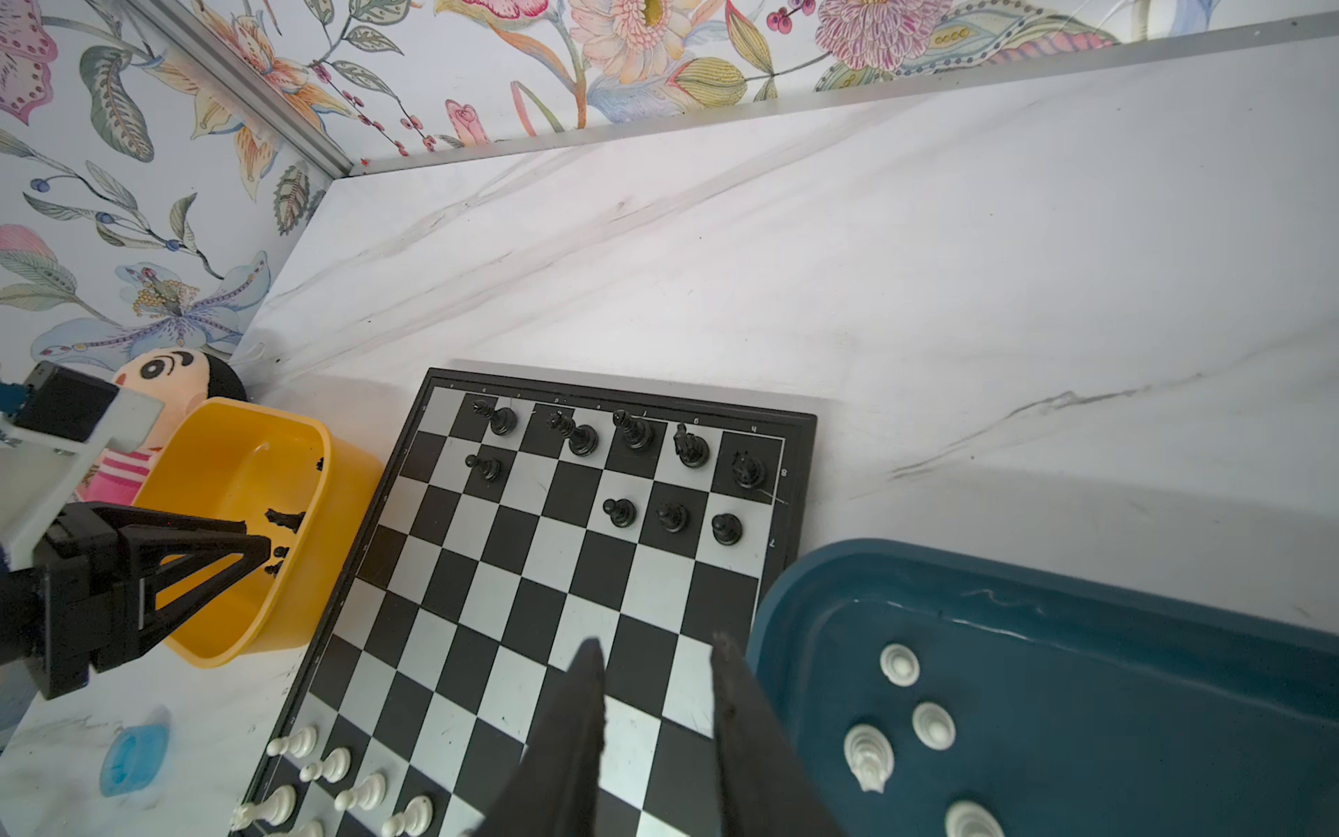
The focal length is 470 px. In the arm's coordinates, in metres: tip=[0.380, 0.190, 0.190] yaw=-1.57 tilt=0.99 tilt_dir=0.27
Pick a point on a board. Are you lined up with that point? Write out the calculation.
Board: pixel (495, 570)
Spot straight below the gripper: (774, 656)
Gap right in the image ≈ -0.168 m
Gap up in the image ≈ 0.046 m
Image right, in the arm's axes = (cos(yaw), sin(yaw)) = (cos(-1.57), sin(-1.57)) = (0.001, -1.000)
Image up, in the arm's axes = (-sin(yaw), cos(yaw)) = (1.000, 0.001)
Move = gap right × image right + gap up × image up = -0.168 × (0.001, -1.000) + 0.046 × (1.000, 0.001) = (0.046, 0.168) m
Target = tip + move = (0.380, 0.190) + (0.046, 0.168) = (0.426, 0.358) m
Distance to move = √(0.046² + 0.168²) = 0.174 m
Lined up (within 0.02 m)? 0.174 ≥ 0.02, so no
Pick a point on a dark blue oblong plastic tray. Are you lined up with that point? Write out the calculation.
Dark blue oblong plastic tray: pixel (1146, 716)
Spot straight below the gripper: (774, 656)
Gap right in the image ≈ 0.140 m
Gap up in the image ≈ -0.020 m
Image right, in the arm's axes = (cos(yaw), sin(yaw)) = (cos(-1.57), sin(-1.57)) = (0.001, -1.000)
Image up, in the arm's axes = (-sin(yaw), cos(yaw)) = (1.000, 0.001)
Move = gap right × image right + gap up × image up = 0.140 × (0.001, -1.000) + (-0.020) × (1.000, 0.001) = (-0.020, -0.140) m
Target = tip + move = (0.380, 0.190) + (-0.020, -0.140) = (0.360, 0.050) m
Distance to move = √((-0.020)² + (-0.140)²) = 0.141 m
Lined up (within 0.02 m)? 0.141 ≥ 0.02, so no
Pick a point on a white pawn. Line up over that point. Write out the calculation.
White pawn: pixel (365, 794)
Spot straight below the gripper: (774, 656)
Gap right in the image ≈ -0.235 m
Gap up in the image ≈ -0.065 m
Image right, in the arm's axes = (cos(yaw), sin(yaw)) = (cos(-1.57), sin(-1.57)) = (0.001, -1.000)
Image up, in the arm's axes = (-sin(yaw), cos(yaw)) = (1.000, 0.001)
Move = gap right × image right + gap up × image up = -0.235 × (0.001, -1.000) + (-0.065) × (1.000, 0.001) = (-0.065, 0.235) m
Target = tip + move = (0.380, 0.190) + (-0.065, 0.235) = (0.315, 0.425) m
Distance to move = √((-0.065)² + 0.235²) = 0.244 m
Already lined up (within 0.02 m)? 0.244 ≥ 0.02, so no
